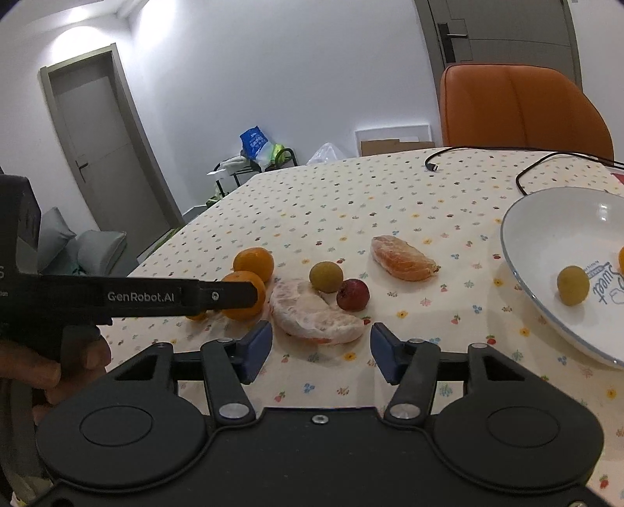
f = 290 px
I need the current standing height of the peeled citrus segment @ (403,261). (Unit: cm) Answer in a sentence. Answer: It stands 1.9 centimetres high.
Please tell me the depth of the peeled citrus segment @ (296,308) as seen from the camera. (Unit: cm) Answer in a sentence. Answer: It's about 20.0 centimetres away.
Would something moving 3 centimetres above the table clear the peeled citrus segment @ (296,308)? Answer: yep
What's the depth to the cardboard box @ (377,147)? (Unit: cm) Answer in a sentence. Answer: It's about 154.9 centimetres away.
